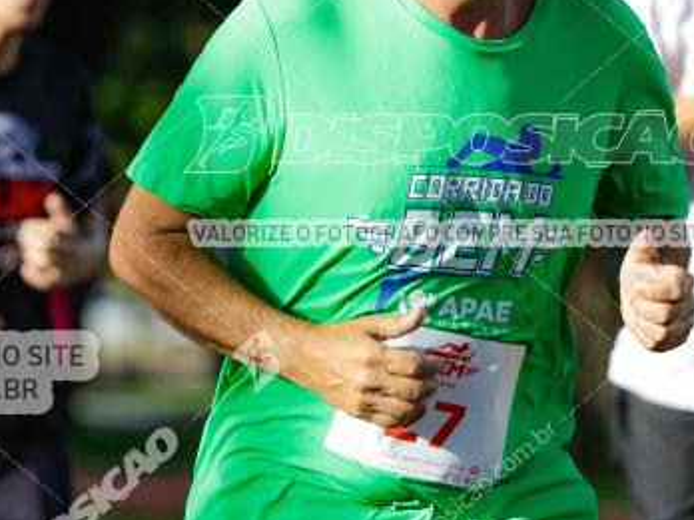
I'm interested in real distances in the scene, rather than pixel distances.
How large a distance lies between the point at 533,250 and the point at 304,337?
428mm

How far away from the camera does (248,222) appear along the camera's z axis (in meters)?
9.09

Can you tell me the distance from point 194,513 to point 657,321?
2.53ft

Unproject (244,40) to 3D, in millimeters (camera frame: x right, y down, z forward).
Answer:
(-151, -322, 8948)

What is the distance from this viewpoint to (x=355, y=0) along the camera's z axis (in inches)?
360

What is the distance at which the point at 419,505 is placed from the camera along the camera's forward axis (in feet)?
29.6

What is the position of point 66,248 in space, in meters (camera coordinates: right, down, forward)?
(-0.55, -0.02, 12.07)

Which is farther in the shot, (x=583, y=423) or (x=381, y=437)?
(x=583, y=423)

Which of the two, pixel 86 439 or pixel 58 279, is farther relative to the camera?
pixel 86 439

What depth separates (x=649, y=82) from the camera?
9468 millimetres

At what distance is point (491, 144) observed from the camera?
29.5 ft

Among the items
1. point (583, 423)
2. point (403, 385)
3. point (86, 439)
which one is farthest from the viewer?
point (86, 439)

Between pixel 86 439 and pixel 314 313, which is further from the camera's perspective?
pixel 86 439

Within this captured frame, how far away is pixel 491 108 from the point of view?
900 centimetres

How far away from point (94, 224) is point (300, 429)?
4133 mm

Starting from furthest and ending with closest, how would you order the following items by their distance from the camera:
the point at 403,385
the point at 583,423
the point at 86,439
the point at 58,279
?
the point at 86,439, the point at 583,423, the point at 58,279, the point at 403,385

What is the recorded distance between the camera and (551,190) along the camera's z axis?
908cm

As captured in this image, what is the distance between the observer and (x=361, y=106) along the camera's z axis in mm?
8961

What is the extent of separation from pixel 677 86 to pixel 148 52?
133ft

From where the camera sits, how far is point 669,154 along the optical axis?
9.59 m

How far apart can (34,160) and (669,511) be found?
165 centimetres

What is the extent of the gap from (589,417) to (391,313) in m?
38.7

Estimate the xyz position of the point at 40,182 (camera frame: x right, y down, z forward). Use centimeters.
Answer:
(-65, -17, 1304)
